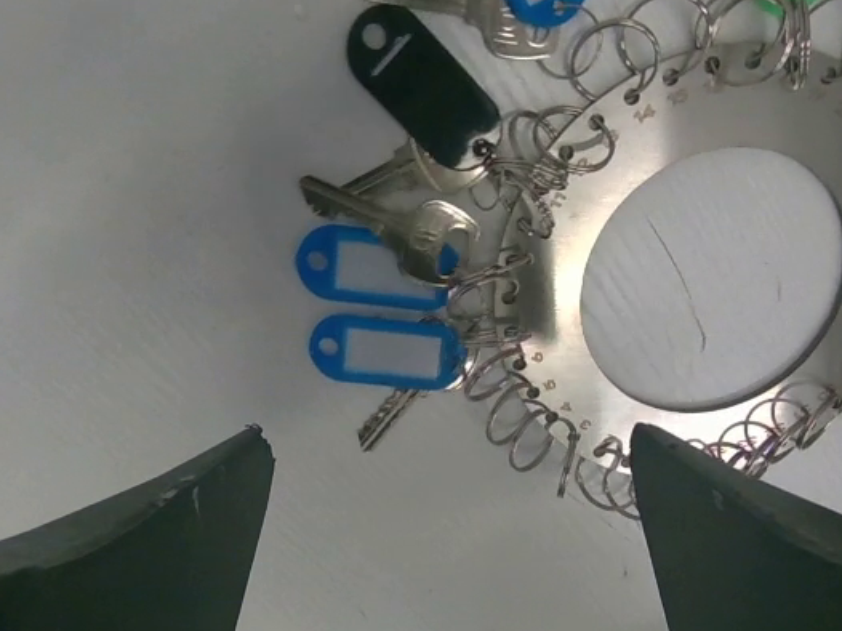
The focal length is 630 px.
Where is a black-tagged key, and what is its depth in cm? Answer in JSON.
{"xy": [399, 61], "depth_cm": 16.1}
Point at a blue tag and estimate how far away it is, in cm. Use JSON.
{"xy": [541, 0], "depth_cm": 15.8}
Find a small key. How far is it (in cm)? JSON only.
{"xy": [416, 236], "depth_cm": 18.0}
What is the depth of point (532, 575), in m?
0.237
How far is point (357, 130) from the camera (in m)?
0.168
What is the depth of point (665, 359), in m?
0.203
